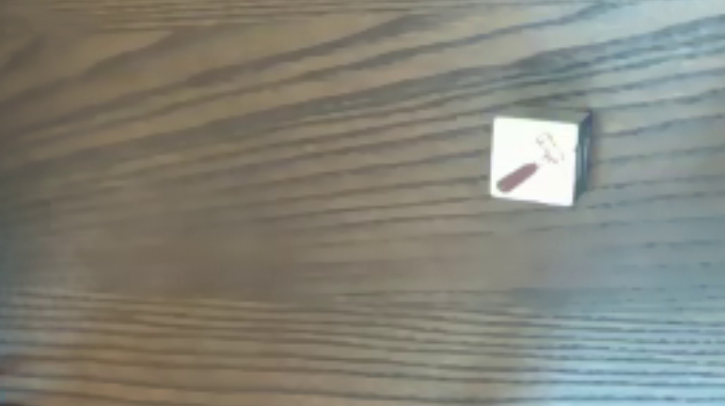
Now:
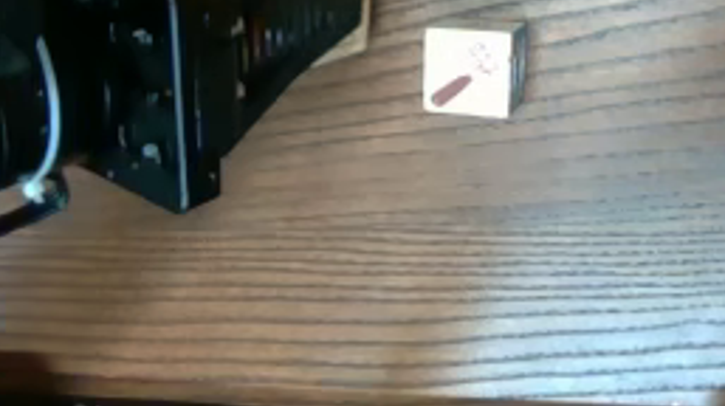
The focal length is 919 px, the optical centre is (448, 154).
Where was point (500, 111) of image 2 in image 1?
[565, 199]
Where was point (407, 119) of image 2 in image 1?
[471, 202]
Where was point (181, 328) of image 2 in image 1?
[238, 396]
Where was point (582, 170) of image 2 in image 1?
[642, 258]
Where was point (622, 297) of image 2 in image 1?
[678, 385]
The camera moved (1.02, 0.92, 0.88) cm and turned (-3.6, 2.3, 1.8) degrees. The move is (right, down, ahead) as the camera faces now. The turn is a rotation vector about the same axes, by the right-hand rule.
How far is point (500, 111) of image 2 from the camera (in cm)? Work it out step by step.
Same point in image 1: (565, 199)
Lens distortion: small
Without the rotation = (565, 199) rotated by (3.6, -2.3, -1.8) degrees = (528, 138)
Shift in x = 528 − 500 = 28 px
Pixels from centre = 528 − 448 = 80 px
Depth = (focal length × move right − pixels from centre × move ahead) / shift = (919 × 1.02 − 80 × 0.88) / 28 = (937.38 − 70.4) / 28 = 866.98 / 28 = 31.0 cm
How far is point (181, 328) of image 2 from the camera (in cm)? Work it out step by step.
Same point in image 1: (238, 396)
Lens distortion: small
Without the rotation = (238, 396) rotated by (3.6, -2.3, -1.8) degrees = (209, 344)
Shift in x = 209 − 181 = 28 px
Pixels from centre = 209 − 448 = -239 px
Depth = (focal length × move right − pixels from centre × move ahead) / shift = (919 × 1.02 − (-239) × 0.88) / 28 = (937.38 − (-210.32)) / 28 = 1147.7 / 28 = 41.0 cm
